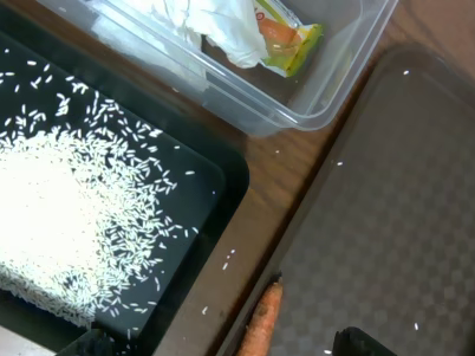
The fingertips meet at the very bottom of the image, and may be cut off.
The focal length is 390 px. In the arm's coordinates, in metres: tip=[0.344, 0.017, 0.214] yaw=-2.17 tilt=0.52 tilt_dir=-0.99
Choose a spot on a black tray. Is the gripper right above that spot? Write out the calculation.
Black tray: pixel (438, 231)
Going straight down, the gripper lands at: (160, 261)
Error right in the picture ≈ 0.259 m
Error up in the picture ≈ 0.025 m
Picture right, in the arm's axes = (cos(yaw), sin(yaw)) = (cos(-2.17), sin(-2.17)) = (-0.564, -0.826)
Picture up, in the arm's axes = (-sin(yaw), cos(yaw)) = (0.826, -0.564)
Move = error right × picture right + error up × picture up = 0.259 × (-0.564, -0.826) + 0.025 × (0.826, -0.564) = (-0.125, -0.228) m
Goal = tip + move = (0.344, 0.017) + (-0.125, -0.228) = (0.219, -0.211) m
Distance to move = √((-0.125)² + (-0.228)²) = 0.260 m
Lined up (within 0.02 m)? 0.260 ≥ 0.02, so no
